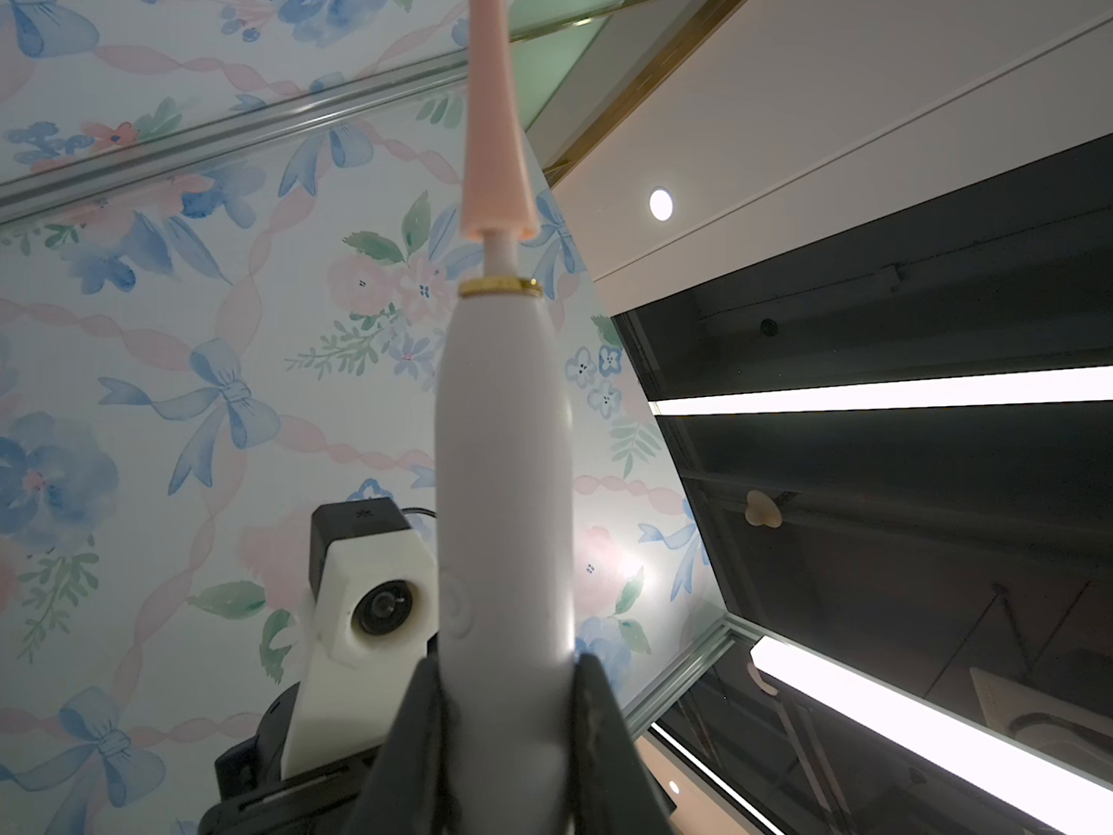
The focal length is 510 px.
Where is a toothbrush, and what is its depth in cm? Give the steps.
Pixel: (501, 422)
Opposite edges: (439, 380), (560, 378)
Apparent size = √((560 - 439)² + (380 - 378)²) = 121 px
Actual size ≈ 1.8 cm
Depth = focal length · actual size / apparent size = 510 · 1.8 / 121 = 7.6 cm
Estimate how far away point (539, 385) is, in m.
0.07
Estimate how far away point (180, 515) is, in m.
0.63
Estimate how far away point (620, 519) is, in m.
0.84
